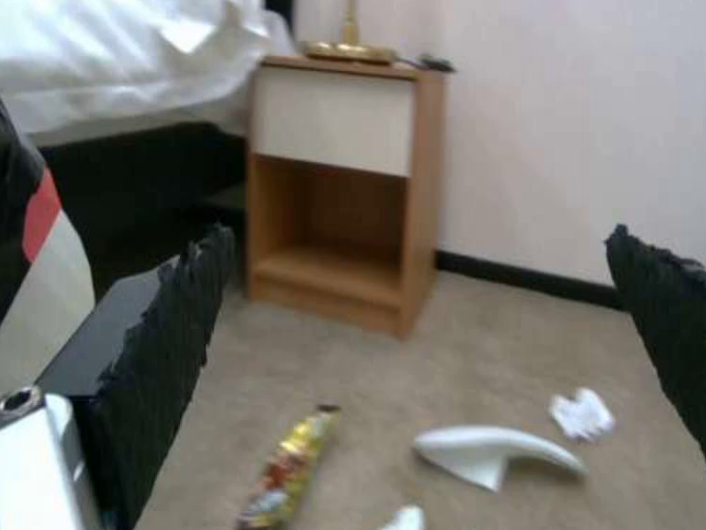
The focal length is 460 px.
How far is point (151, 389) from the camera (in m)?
0.08
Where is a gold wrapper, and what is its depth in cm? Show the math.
Location: (286, 475)
Endpoints: (267, 460), (309, 482)
Span in pixels = √((309 - 267)² + (482 - 460)²) = 47 px
Real span ≈ 7.0 cm
Distance = focal length × real span / span in pixels = 460 × 7.0 / 47 = 68.5 cm
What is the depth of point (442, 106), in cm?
115.6
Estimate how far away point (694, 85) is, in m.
1.08
